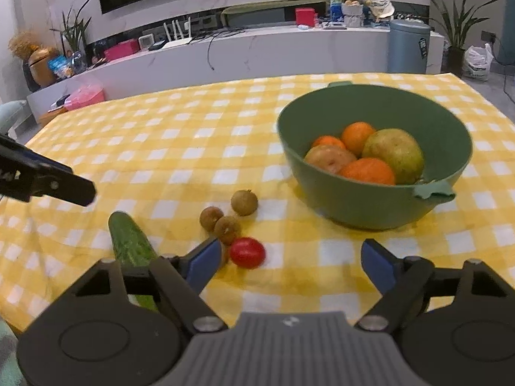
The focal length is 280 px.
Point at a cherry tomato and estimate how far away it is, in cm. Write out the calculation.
Position in the image: (247, 252)
Opposite edges: (229, 253), (266, 253)
Size in the image = 266 − 229 = 37 px
True size ≈ 3.1 cm
Distance = focal length × true size ÷ size in the image = 280 × 3.1 ÷ 37 = 23.5 cm
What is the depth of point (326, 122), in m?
0.35
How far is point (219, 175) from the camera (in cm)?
34.3
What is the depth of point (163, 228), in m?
0.28
